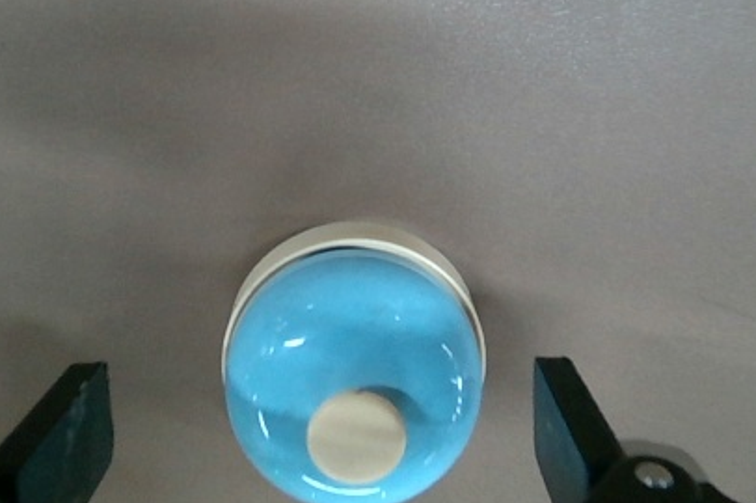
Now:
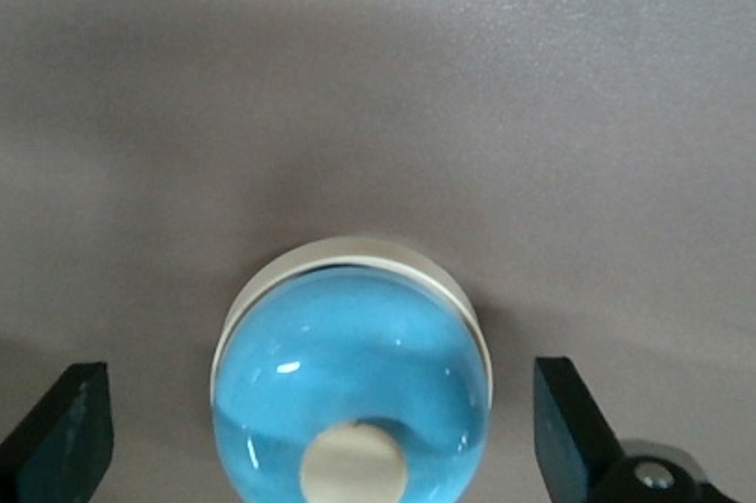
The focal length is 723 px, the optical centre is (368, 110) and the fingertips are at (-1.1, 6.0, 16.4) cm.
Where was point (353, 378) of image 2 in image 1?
[355, 352]
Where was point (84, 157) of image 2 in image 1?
[101, 149]
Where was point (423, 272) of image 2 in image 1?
[420, 254]
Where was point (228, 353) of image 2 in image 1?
[238, 330]
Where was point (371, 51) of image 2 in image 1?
[369, 47]
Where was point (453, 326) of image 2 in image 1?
[448, 305]
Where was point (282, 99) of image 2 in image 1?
[286, 93]
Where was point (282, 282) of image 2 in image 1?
[288, 263]
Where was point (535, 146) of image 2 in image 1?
[524, 135]
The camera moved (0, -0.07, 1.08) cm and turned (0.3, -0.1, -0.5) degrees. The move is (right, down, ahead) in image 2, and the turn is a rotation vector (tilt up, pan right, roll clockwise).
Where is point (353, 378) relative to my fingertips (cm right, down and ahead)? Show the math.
Match in image 1: (355, 352)
Lens distortion: small
Without the rotation = (355, 352) rotated by (-0.3, 0.1, 0.5) degrees = (354, 356)
Parallax in y = 356 - 378 = -22 px
Pixels from centre = 356 - 110 = 246 px
Depth = (focal length * move down - pixels from centre * move ahead) / parallax = (723 * (-0.07) - 246 * 1.08) / (-22) = (-50.61 - 265.68) / (-22) = -316.29 / (-22) = 14.4 cm
Right of the camera = (x - centre x) * depth / focal length = (353 - 368) * 14.4 / 723 = -0.3 cm
Down from the camera = (y - centre y) * depth / focal length = (378 - 110) * 14.4 / 723 = 5.3 cm
From the fingertips = (right, down, depth) - fingertips = (-0.3, 5.3, 14.4) - (-1.1, 6.0, 16.4) = (0.8, -0.7, -2.0) cm
Would closing now pinch that exact spot? yes
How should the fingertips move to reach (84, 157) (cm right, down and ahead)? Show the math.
Match in image 1: (101, 149)
Lens distortion: small
Without the rotation = (101, 149) rotated by (-0.3, 0.1, 0.5) degrees = (102, 150)
Parallax in x = 102 - 84 = 18 px
Pixels from centre = 102 - 368 = -266 px
Depth = (focal length * move right - pixels from centre * move ahead) / parallax = (723 * 0 - (-266) * 1.08) / 18 = (0 - (-287.28)) / 18 = 287.28 / 18 = 16.0 cm
Right of the camera = (x - centre x) * depth / focal length = (84 - 368) * 16.0 / 723 = -6.3 cm
Down from the camera = (y - centre y) * depth / focal length = (157 - 110) * 16.0 / 723 = 1.0 cm
From the fingertips = (right, down, depth) - fingertips = (-6.3, 1.0, 16.0) - (-1.1, 6.0, 16.4) = (-5.2, -5.0, -0.4) cm
Would closing now pinch that exact spot? no
